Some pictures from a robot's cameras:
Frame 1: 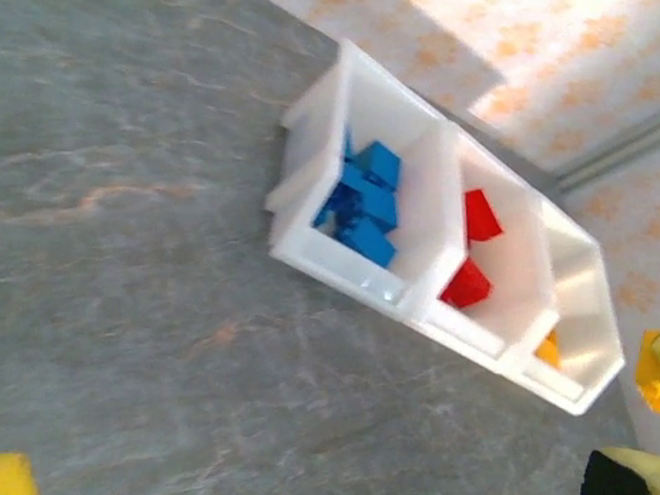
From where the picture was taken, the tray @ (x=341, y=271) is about 39 centimeters away.
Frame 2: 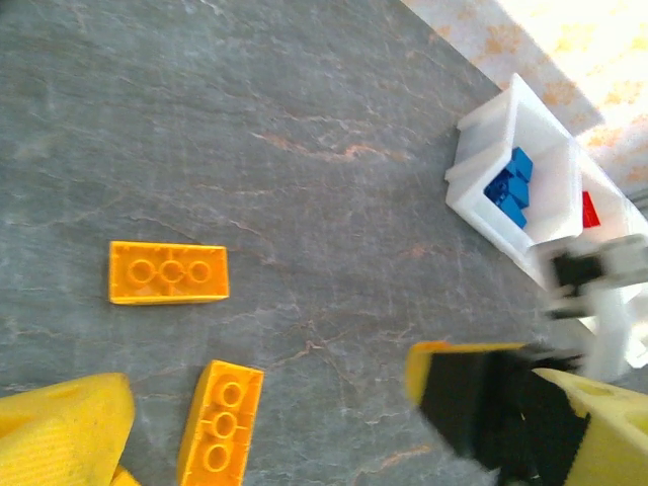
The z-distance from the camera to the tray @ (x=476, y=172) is 39 centimeters.
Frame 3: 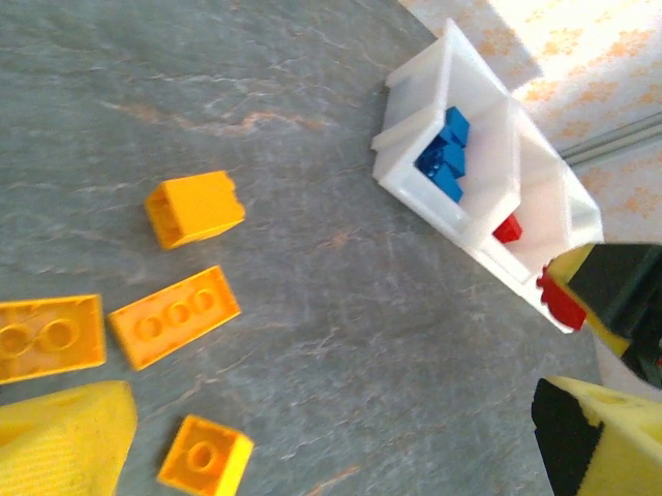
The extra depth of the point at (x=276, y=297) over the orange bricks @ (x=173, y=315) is 6 centimeters.
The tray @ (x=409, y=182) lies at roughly 35 centimeters from the camera.
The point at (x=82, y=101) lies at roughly 22 centimeters from the camera.
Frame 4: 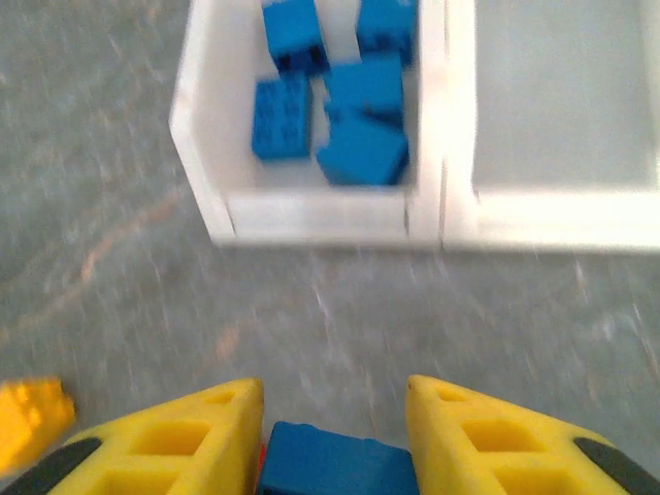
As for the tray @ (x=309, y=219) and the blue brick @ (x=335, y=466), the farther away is the tray.
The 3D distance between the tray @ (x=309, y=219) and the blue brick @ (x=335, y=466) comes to 13 centimeters.
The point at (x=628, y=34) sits 23 centimeters from the camera.
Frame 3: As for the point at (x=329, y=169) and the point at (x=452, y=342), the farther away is the point at (x=452, y=342).
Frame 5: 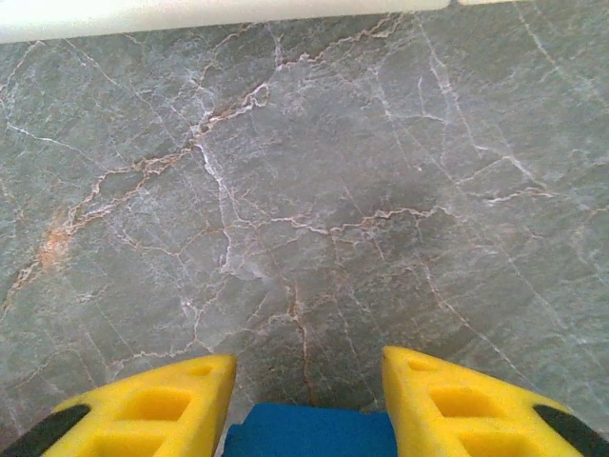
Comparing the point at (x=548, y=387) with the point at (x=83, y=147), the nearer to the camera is the point at (x=548, y=387).
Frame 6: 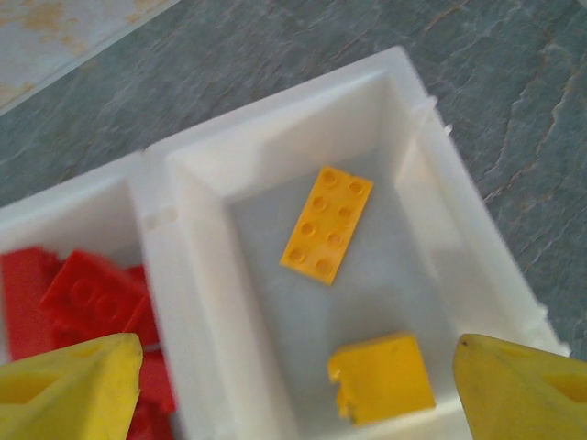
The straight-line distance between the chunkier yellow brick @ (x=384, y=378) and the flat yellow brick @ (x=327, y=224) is 8 centimeters.
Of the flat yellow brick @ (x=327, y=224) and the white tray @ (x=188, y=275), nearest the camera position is the white tray.
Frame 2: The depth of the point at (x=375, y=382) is 31 centimeters.
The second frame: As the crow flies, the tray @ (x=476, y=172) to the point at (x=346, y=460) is 29 centimeters.
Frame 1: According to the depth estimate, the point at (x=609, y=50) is 68 centimeters from the camera.
